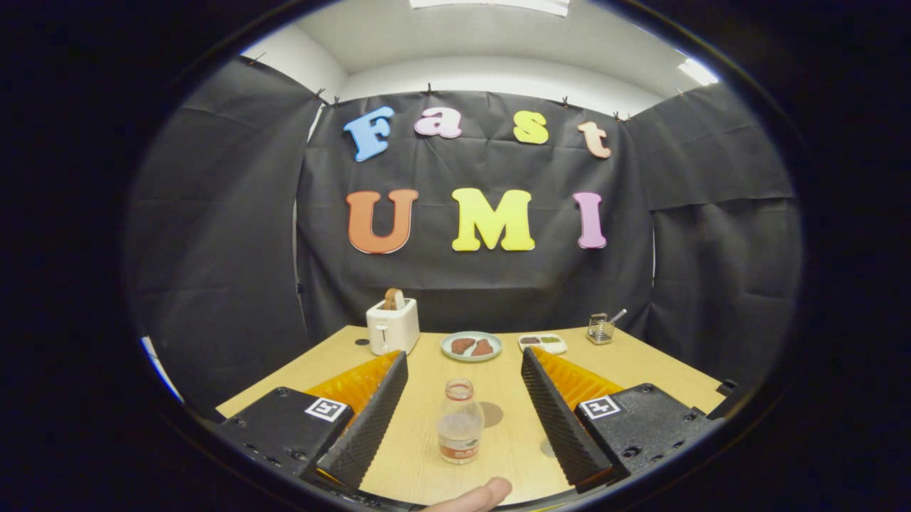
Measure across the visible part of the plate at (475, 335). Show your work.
Actual size ≈ 18.6 cm
Edges: (440, 346), (501, 346)
Apparent size = 501 - 440 = 61 px
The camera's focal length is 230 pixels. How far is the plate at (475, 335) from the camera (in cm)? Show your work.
Depth = focal length · actual size / apparent size = 230 · 18.6 / 61 = 70.1 cm
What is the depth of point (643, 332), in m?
0.945
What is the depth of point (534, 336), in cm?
74.9
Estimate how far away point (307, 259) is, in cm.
84.6
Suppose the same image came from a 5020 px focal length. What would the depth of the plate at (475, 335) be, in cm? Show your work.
Depth = focal length · actual size / apparent size = 5020 · 18.6 / 61 = 1530.7 cm
